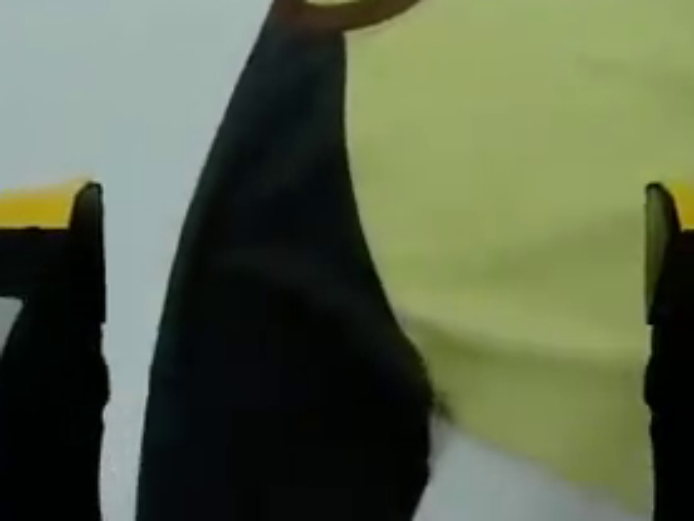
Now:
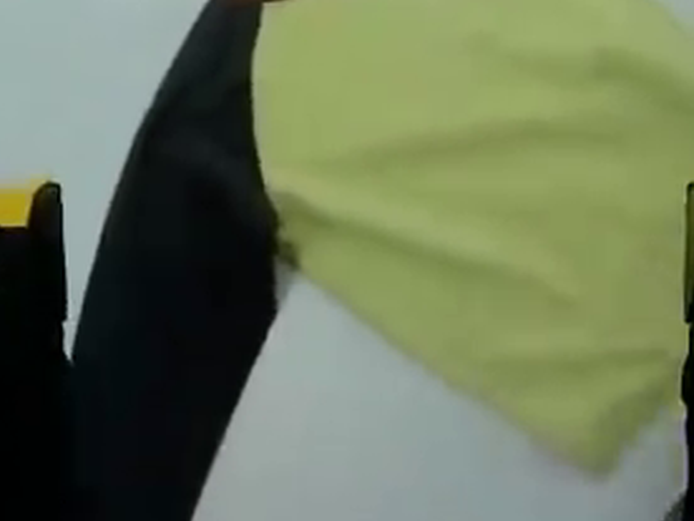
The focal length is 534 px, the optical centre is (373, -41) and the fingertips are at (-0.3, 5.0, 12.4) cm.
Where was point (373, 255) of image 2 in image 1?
[549, 387]
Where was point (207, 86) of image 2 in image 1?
[281, 155]
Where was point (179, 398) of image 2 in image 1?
out of view
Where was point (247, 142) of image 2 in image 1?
[357, 246]
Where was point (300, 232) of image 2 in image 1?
[453, 373]
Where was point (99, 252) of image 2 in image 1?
[152, 385]
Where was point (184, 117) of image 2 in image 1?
[255, 204]
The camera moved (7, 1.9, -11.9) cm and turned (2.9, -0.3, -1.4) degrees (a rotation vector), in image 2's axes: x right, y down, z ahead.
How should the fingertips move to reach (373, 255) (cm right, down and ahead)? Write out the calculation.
Same point in image 1: (549, 387)
Lens distortion: too large to triangulate
Depth by eye ≈ 26.1 cm
Right of the camera ≈ 0.0 cm
Down from the camera ≈ 16.2 cm
From the fingertips = (right, down, depth) − fingertips = (0.0, 16.2, 26.1) − (-0.3, 5.0, 12.4) = (0.3, 11.2, 13.7) cm
Would the fingertips close on that exact spot? no
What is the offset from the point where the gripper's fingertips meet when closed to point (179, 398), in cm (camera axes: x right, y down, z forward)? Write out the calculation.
Same point in image 1: out of view, so can't triangulate
Depth by eye ≈ 20.4 cm
Right of the camera ≈ -10.7 cm
Down from the camera ≈ 24.2 cm
From the fingertips = (right, down, depth) − fingertips = (-10.7, 24.2, 20.4) − (-0.3, 5.0, 12.4) = (-10.4, 19.2, 8.0) cm
Would the fingertips close on that exact spot? no
